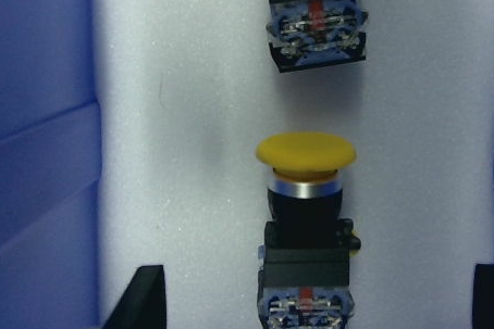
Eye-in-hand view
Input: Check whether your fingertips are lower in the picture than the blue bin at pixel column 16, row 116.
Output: Yes.
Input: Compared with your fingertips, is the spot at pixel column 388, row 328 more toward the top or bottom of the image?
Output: The spot at pixel column 388, row 328 is closer to the bottom edge than the fingertips.
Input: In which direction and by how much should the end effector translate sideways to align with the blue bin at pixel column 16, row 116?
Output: Roughly 9.4cm to the left.
